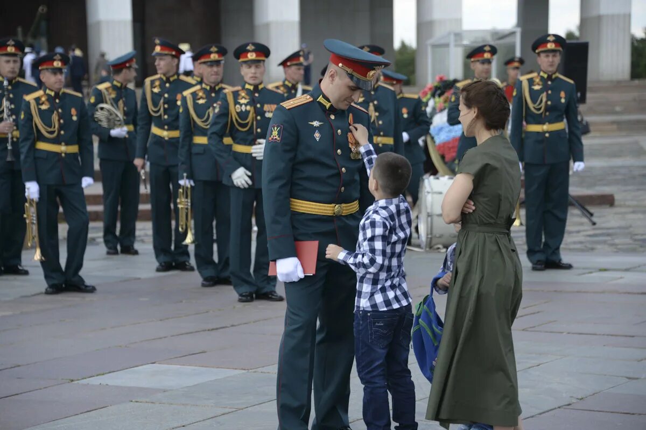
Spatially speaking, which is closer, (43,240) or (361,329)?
(361,329)

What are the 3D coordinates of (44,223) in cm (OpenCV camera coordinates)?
(-257, 8, 929)

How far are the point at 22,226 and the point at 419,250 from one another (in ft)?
14.4

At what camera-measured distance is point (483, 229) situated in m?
4.31

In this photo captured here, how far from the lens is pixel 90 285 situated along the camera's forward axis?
9.63 metres

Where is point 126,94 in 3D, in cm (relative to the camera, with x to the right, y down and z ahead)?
(-236, -146, 1210)

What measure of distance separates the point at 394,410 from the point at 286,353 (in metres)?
0.57

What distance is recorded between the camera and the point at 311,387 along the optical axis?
4.68 meters

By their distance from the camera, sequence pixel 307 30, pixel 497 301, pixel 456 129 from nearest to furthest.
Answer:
pixel 497 301 → pixel 456 129 → pixel 307 30

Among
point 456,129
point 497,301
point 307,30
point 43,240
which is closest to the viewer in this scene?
point 497,301

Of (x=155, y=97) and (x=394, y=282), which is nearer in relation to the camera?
(x=394, y=282)

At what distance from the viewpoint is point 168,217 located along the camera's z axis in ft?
35.7

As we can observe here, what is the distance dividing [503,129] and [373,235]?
745 mm

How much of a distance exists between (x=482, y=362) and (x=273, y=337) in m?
3.01

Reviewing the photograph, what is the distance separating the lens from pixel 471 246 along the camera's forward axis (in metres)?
4.30

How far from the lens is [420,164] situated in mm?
12055

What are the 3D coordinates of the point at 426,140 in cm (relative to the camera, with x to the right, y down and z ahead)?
(147, -107, 1434)

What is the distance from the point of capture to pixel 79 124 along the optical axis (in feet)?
31.2

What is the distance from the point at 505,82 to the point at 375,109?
21.5 feet

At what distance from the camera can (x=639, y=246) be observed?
11492 mm

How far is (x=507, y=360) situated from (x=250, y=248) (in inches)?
185

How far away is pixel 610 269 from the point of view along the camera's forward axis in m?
9.86
